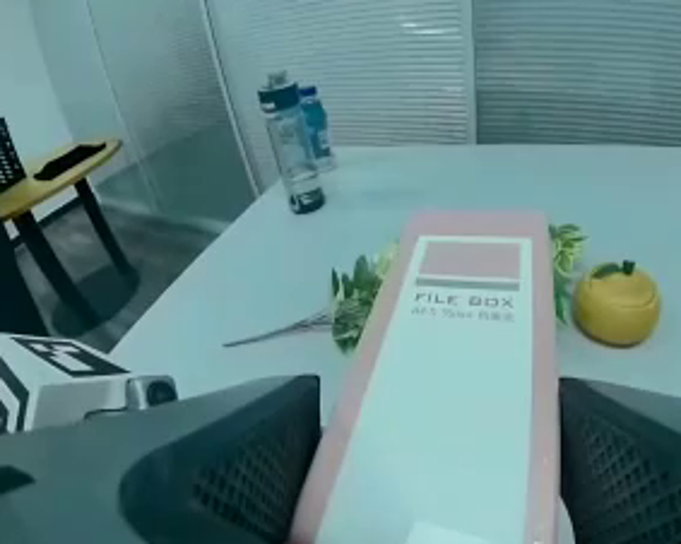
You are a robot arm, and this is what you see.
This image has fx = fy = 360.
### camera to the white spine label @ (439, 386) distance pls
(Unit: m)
Roughly 0.098 m.

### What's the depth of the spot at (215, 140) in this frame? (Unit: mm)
Roughly 1777 mm.

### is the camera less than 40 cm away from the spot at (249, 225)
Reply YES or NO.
NO.

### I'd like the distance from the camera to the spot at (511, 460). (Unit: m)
Roughly 0.077 m.

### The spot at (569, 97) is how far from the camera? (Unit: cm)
Roughly 84.0 cm.

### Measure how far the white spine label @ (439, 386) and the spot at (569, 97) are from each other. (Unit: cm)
Roughly 111.4 cm.

